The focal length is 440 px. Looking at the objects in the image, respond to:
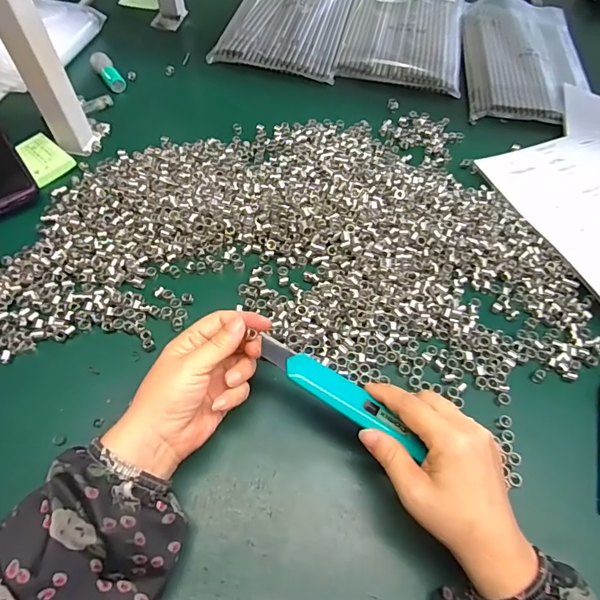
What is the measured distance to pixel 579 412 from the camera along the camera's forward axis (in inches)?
15.13

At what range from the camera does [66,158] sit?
53.4 cm

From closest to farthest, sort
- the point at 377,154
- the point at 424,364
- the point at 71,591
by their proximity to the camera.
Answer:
the point at 71,591
the point at 424,364
the point at 377,154

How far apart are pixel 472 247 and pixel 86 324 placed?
1.264 ft

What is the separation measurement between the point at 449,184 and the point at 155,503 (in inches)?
17.35

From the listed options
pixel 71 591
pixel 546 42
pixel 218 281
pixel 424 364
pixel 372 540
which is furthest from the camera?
pixel 546 42

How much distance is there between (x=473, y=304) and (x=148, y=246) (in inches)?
12.99

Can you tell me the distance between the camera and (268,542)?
323mm

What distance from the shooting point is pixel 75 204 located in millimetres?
488

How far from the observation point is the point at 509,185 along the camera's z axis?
20.49 inches

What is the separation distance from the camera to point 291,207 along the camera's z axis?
46.7 centimetres

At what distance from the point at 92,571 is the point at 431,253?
14.96 inches

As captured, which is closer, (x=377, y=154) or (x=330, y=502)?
(x=330, y=502)

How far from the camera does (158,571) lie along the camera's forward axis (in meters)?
0.289

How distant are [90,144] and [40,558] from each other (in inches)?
17.91

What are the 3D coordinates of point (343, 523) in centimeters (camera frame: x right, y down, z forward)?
(3.3, 16.7, 33.2)

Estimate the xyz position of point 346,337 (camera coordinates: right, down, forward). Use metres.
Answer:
(0.043, 0.035, 0.406)

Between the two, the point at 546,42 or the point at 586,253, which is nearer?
the point at 586,253

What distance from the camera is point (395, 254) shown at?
1.480 feet

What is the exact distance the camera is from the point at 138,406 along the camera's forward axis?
0.310m

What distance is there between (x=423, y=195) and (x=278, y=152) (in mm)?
186

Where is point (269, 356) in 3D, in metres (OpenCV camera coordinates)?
(-0.021, 0.041, 0.325)
